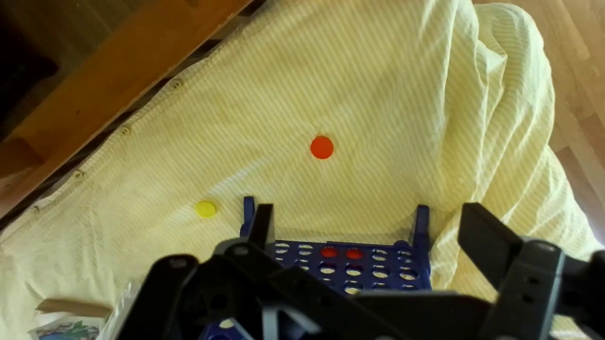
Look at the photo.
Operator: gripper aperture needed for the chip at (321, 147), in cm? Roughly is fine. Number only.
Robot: 3
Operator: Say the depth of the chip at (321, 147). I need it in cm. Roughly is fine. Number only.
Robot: 49
